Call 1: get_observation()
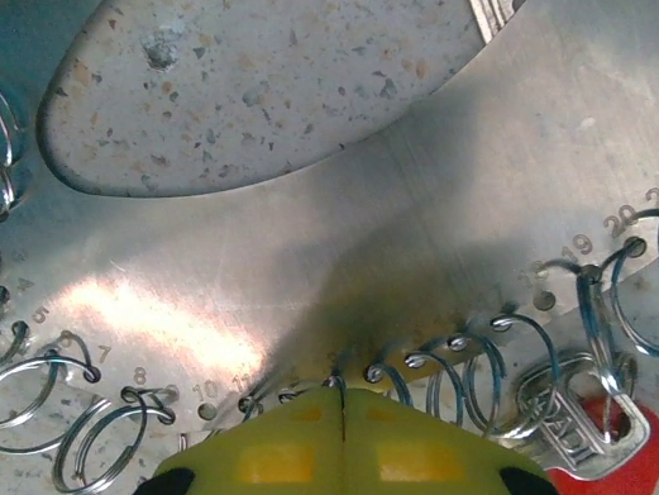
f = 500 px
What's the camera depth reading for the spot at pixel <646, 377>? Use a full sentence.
The estimated depth of the spot at pixel <646, 377> from the camera is 0.101 m.

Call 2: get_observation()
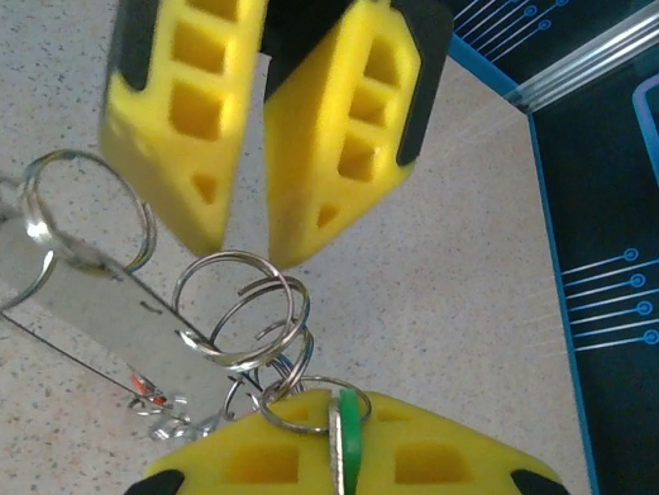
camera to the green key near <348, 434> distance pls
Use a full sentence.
The estimated depth of the green key near <348, 434> from the camera is 0.072 m.

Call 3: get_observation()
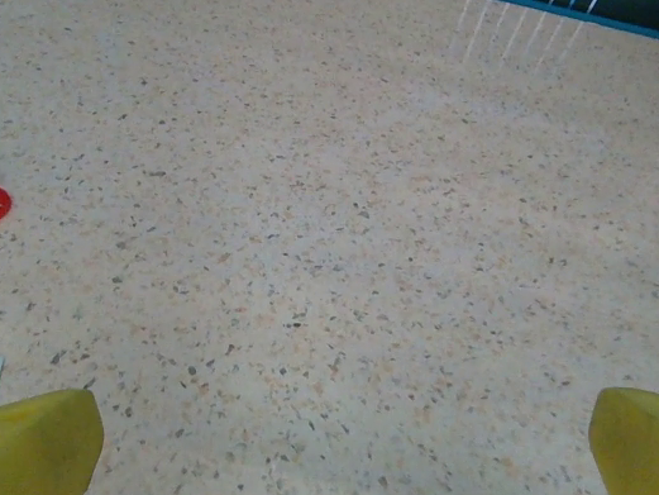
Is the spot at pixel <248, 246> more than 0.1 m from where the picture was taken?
yep

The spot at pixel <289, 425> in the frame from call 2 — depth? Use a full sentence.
The camera is separated from the spot at pixel <289, 425> in the frame from call 2 by 0.076 m.

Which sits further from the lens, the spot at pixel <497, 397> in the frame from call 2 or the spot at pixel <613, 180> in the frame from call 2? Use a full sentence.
Comparing how far the spot at pixel <613, 180> in the frame from call 2 and the spot at pixel <497, 397> in the frame from call 2 are from the camera, the farther is the spot at pixel <613, 180> in the frame from call 2.

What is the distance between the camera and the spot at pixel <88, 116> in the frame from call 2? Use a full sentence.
The spot at pixel <88, 116> in the frame from call 2 is at a depth of 0.330 m.

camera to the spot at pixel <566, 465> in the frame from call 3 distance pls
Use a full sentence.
The spot at pixel <566, 465> in the frame from call 3 sits 0.180 m from the camera.

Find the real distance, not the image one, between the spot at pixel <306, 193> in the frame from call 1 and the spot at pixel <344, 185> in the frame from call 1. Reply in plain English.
Straight-line distance, the spot at pixel <306, 193> in the frame from call 1 to the spot at pixel <344, 185> in the frame from call 1: 0.008 m.

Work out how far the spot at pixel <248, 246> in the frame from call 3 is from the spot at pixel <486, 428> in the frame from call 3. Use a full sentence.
In the real scene, the spot at pixel <248, 246> in the frame from call 3 and the spot at pixel <486, 428> in the frame from call 3 are separated by 0.121 m, point to point.

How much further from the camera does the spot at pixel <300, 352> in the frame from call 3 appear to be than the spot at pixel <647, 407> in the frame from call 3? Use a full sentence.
Measured from the camera, the spot at pixel <300, 352> in the frame from call 3 sits behind the spot at pixel <647, 407> in the frame from call 3 by 0.114 m.

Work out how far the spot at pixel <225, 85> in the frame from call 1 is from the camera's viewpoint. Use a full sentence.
The estimated depth of the spot at pixel <225, 85> in the frame from call 1 from the camera is 0.100 m.

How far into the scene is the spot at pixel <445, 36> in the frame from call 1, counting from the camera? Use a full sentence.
The spot at pixel <445, 36> in the frame from call 1 lies at roughly 0.093 m from the camera.

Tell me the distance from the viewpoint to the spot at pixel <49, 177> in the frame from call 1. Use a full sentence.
The depth of the spot at pixel <49, 177> in the frame from call 1 is 0.108 m.

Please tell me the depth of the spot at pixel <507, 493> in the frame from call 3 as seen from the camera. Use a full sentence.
The spot at pixel <507, 493> in the frame from call 3 is at a depth of 0.172 m.

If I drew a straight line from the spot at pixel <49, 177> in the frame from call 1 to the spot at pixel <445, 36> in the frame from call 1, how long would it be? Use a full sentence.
In the real scene, the spot at pixel <49, 177> in the frame from call 1 and the spot at pixel <445, 36> in the frame from call 1 are separated by 0.089 m, point to point.

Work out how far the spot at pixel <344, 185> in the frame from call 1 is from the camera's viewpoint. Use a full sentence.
The distance between the lens and the spot at pixel <344, 185> in the frame from call 1 is 0.101 m.

